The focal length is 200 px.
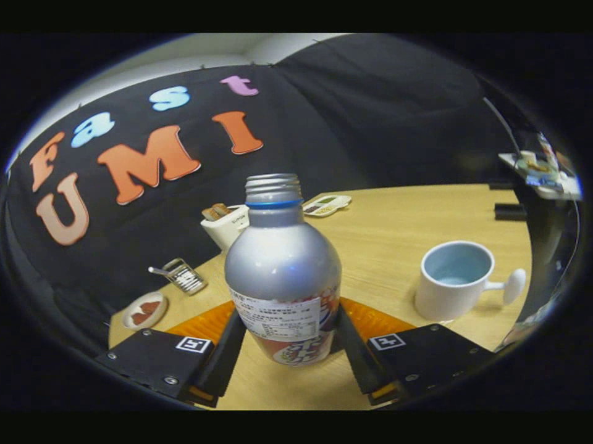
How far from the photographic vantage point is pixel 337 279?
0.10m

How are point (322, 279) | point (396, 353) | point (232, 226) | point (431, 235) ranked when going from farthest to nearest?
point (232, 226) → point (431, 235) → point (322, 279) → point (396, 353)

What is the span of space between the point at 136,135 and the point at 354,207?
0.68 metres

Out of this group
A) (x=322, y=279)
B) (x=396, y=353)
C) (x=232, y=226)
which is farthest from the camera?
(x=232, y=226)

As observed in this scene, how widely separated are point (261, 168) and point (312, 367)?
638 mm

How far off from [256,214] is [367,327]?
0.09 m

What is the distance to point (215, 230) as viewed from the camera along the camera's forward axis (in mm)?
389

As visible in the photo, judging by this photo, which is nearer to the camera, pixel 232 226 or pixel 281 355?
pixel 281 355

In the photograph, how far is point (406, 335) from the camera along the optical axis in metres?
0.07

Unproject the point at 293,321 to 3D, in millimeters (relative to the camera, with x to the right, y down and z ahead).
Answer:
(-1, 55, 86)

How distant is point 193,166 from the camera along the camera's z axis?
53.4cm

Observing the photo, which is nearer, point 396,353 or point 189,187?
point 396,353

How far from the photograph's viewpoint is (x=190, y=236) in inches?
22.15

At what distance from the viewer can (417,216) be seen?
13.80 inches

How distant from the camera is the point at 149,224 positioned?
1.588 feet

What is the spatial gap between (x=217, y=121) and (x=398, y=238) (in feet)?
2.07

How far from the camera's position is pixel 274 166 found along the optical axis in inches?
26.55

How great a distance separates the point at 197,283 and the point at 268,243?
38.1 centimetres

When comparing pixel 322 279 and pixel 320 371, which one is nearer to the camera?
pixel 322 279

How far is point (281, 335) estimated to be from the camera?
0.09 meters

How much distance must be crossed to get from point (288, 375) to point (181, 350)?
15.5 cm

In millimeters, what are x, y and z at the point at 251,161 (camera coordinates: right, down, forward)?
(-146, -229, 628)

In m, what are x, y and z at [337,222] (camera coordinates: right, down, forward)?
(0.090, 0.000, 0.437)
